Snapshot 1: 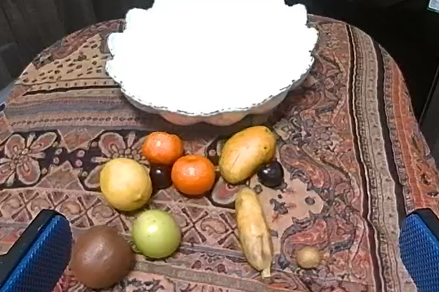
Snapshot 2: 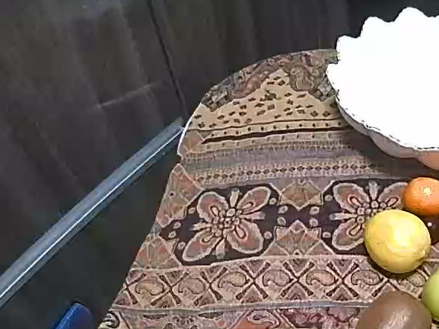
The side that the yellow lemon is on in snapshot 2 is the right.
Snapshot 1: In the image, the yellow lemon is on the left.
